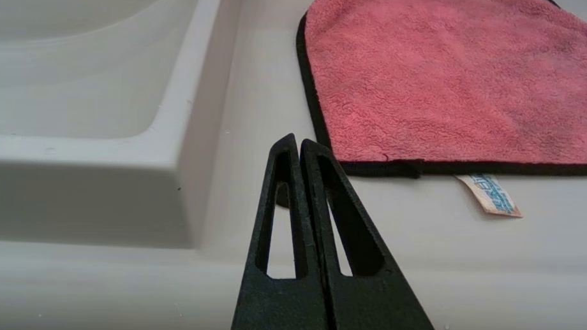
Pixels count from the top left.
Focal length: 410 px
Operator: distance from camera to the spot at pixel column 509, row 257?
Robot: 205 millimetres.
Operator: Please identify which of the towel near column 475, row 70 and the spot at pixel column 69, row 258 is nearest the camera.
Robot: The spot at pixel column 69, row 258.
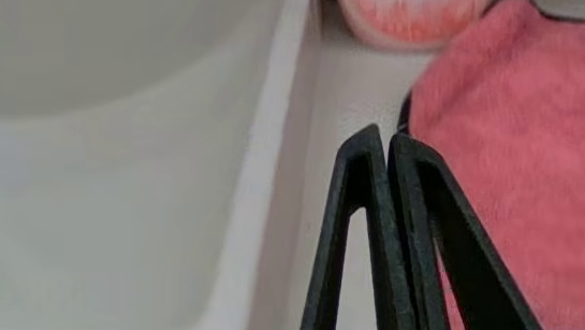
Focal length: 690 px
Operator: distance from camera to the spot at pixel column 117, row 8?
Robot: 474 millimetres.
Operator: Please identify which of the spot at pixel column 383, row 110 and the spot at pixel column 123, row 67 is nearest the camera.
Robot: The spot at pixel column 383, row 110.
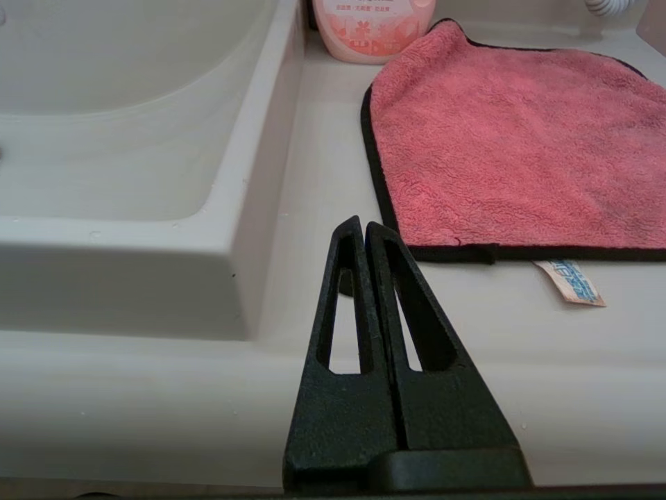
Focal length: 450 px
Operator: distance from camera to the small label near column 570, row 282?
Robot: 224 millimetres.
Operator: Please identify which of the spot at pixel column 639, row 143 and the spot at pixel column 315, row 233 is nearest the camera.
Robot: The spot at pixel column 315, row 233.
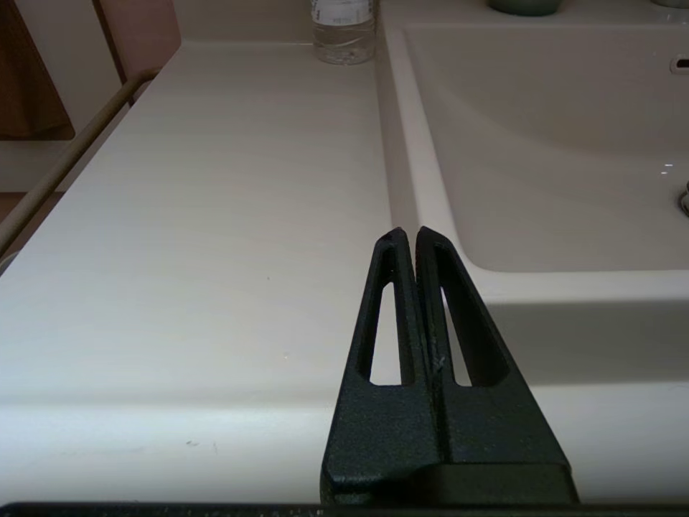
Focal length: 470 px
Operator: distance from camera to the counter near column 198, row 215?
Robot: 314 millimetres.
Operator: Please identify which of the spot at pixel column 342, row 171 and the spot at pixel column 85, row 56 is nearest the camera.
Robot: The spot at pixel column 342, row 171.
